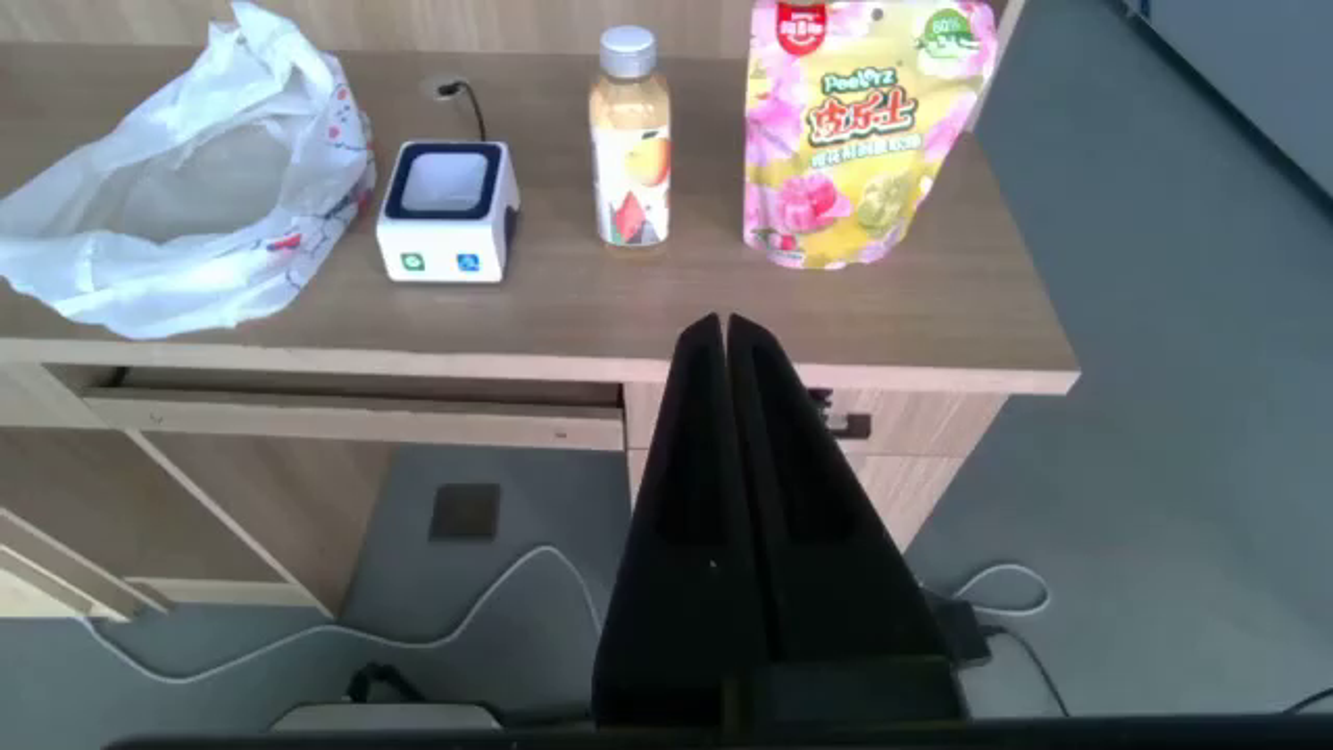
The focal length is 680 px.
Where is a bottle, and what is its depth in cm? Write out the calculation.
Position in the image: (632, 101)
Endpoints: (594, 141), (669, 141)
Size in the image = 669 - 594 = 75 px
Actual size ≈ 5.7 cm
Distance = focal length · actual size / size in the image = 680 · 5.7 / 75 = 51.7 cm
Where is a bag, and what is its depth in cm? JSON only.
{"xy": [140, 257], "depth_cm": 49.3}
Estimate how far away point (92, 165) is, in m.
0.595
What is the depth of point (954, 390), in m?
0.546
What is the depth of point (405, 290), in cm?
56.9
